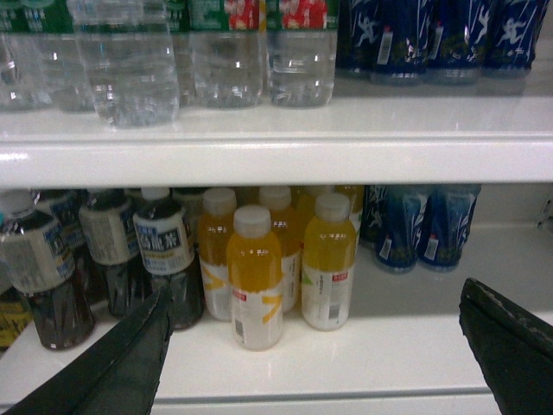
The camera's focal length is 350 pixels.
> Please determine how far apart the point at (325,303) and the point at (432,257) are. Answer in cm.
24.1 cm
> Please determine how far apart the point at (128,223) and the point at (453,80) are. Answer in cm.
44.2 cm
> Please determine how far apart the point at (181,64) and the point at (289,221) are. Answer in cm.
21.7 cm
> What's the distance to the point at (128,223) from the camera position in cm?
42.3 cm
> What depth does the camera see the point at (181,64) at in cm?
30.1 cm
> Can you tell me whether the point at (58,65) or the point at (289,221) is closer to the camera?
the point at (58,65)
